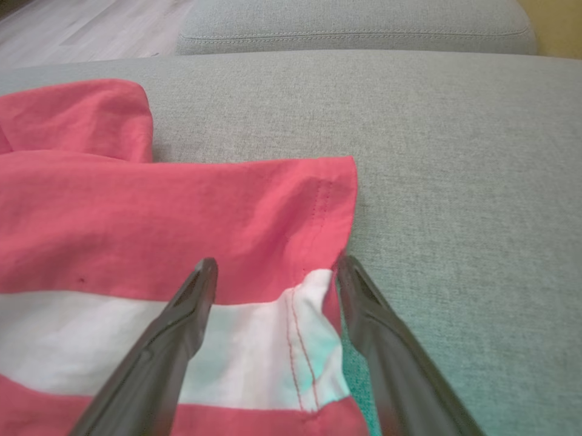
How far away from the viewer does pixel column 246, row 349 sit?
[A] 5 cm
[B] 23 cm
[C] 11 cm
[C]
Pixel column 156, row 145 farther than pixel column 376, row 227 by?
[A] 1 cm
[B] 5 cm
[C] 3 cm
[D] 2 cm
[B]
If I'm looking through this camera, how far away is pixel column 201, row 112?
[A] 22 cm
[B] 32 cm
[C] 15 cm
[A]
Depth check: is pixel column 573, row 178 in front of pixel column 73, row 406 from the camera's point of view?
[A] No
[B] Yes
[A]
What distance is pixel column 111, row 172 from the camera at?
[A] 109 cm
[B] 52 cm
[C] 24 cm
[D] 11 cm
[D]
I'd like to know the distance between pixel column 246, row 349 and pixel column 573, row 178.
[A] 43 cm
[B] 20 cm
[B]
